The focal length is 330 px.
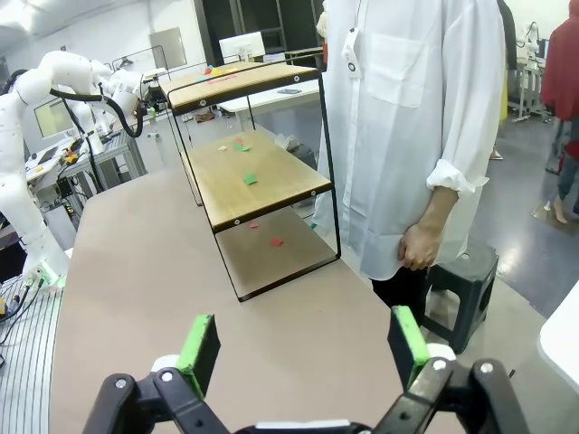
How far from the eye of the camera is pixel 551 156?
77.52 inches

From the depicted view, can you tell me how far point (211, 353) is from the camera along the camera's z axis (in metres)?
0.129

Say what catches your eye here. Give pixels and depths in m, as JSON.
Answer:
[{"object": "dark stool", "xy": [461, 276], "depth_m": 1.021}]

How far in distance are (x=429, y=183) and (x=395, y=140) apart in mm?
112

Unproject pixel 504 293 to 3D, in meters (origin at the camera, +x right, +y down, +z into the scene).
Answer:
(1.028, 0.328, 1.302)

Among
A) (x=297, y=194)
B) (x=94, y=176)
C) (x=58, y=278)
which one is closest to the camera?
(x=297, y=194)

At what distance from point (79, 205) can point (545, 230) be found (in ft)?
10.806

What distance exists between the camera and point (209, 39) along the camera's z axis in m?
5.776

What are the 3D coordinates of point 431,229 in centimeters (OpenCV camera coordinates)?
(30.9, 0.9, 66.2)

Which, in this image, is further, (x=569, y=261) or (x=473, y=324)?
(x=569, y=261)

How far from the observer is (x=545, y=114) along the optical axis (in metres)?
3.055

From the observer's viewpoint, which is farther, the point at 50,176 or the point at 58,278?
the point at 50,176

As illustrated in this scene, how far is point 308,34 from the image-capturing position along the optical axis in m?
6.770

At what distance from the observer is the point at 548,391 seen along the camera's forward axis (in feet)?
2.789

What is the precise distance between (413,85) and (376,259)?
41.0 cm

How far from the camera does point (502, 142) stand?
2.663 meters

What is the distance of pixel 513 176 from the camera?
212.5 cm

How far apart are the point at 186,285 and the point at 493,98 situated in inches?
26.62
